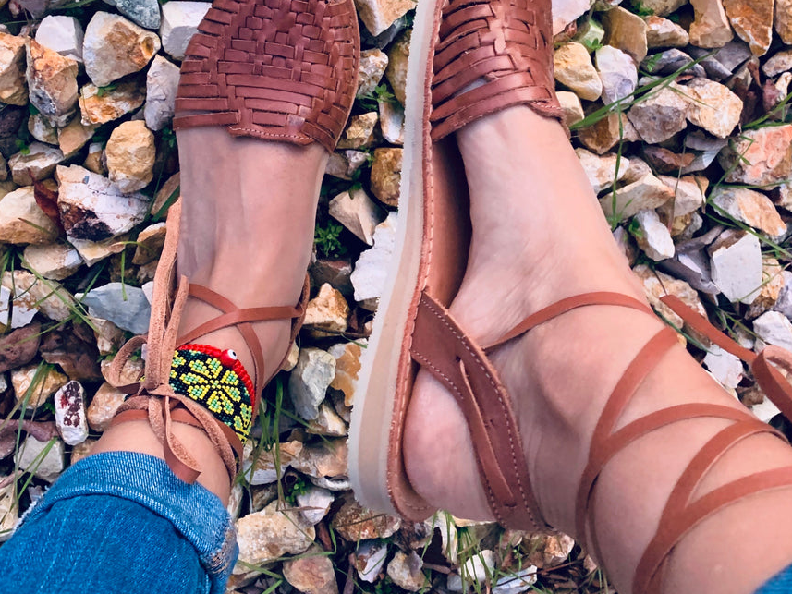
Q: Where along the depth axis is the brown leather sandal seen at x=435, y=232, counting from the camera? (Unit: m) No need to be exact. Reply in plain English.
A: From the viewpoint of this photo, the brown leather sandal seen at x=435, y=232 is 0.38 m away.
